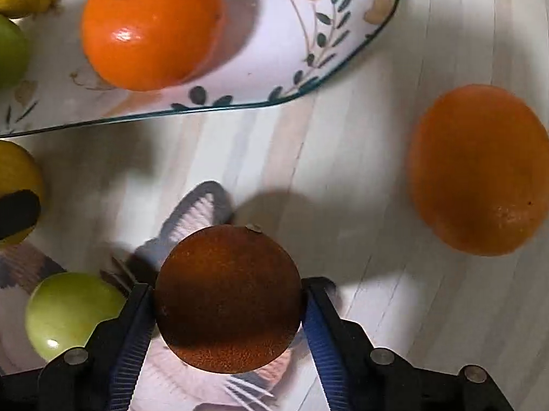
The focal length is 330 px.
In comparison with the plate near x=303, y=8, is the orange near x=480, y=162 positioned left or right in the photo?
right

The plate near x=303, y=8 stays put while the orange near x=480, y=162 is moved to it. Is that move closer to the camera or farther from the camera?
farther

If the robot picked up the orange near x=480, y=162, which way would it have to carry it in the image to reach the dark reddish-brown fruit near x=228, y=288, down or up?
down

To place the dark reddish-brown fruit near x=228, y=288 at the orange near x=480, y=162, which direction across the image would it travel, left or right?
right

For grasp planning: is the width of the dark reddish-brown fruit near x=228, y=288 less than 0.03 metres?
nope

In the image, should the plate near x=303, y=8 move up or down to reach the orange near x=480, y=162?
down

